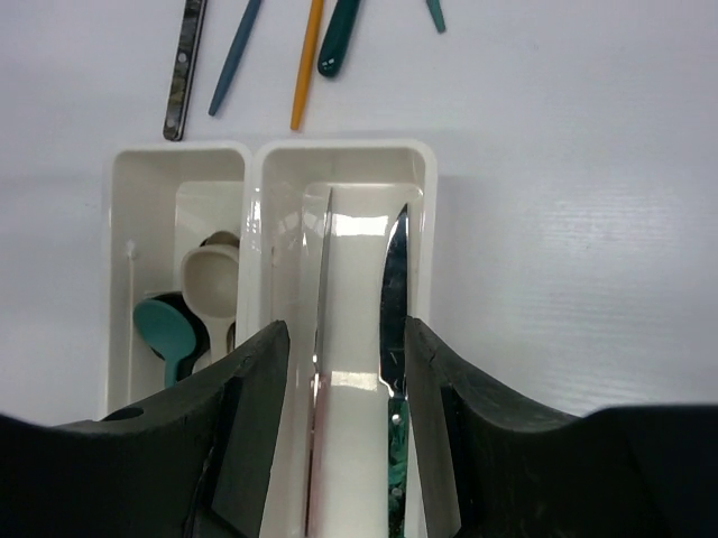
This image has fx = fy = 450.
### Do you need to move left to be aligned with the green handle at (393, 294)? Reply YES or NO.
NO

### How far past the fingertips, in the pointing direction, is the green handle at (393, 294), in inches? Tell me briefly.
Approximately 3.4 inches.

